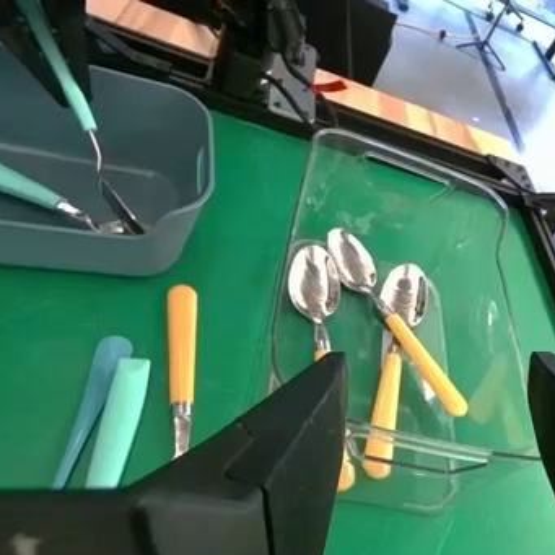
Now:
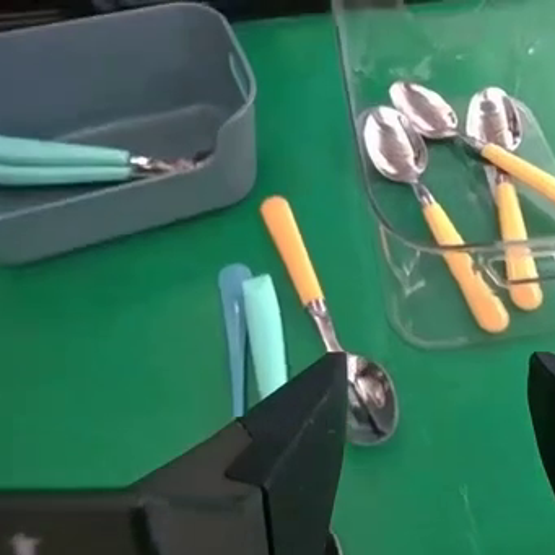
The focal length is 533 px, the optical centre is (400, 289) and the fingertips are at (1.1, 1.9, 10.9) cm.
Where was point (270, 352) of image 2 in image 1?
[117, 439]
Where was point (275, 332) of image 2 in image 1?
[131, 421]
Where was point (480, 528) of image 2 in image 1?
out of view
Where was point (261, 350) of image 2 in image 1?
[108, 435]
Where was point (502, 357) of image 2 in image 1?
[338, 514]
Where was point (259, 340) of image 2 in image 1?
[111, 424]
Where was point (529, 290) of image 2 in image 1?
[380, 467]
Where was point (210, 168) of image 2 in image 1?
[139, 242]
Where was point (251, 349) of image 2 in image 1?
[98, 430]
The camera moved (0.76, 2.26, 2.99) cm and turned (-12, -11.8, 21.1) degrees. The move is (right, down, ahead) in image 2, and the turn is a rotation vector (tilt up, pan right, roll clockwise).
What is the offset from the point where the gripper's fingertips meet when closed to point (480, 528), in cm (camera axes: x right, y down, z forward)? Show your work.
Match in image 1: out of view, so can't triangulate
Estimated depth ≈ 25.2 cm
Right of the camera = (x − centre x) × depth / focal length = (480 − 400) × 25.2 / 533 = 3.8 cm
Down from the camera = (y − centre y) × depth / focal length = (528 − 289) × 25.2 / 533 = 11.3 cm
From the fingertips = (right, down, depth) − fingertips = (3.8, 11.3, 25.2) − (1.1, 1.9, 10.9) = (2.7, 9.4, 14.3) cm
Between the fingers? no
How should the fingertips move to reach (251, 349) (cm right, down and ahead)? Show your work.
Match in image 1: (98, 430)
Lens distortion: small, but the point shifts too little to triangulate reliably
Estimated depth ≈ 29.6 cm
Right of the camera = (x − centre x) × depth / focal length = (251 − 400) × 29.6 / 533 = -8.3 cm
Down from the camera = (y − centre y) × depth / focal length = (349 − 289) × 29.6 / 533 = 3.3 cm
From the fingertips = (right, down, depth) − fingertips = (-8.3, 3.3, 29.6) − (1.1, 1.9, 10.9) = (-9.4, 1.4, 18.7) cm
Between the fingers? no
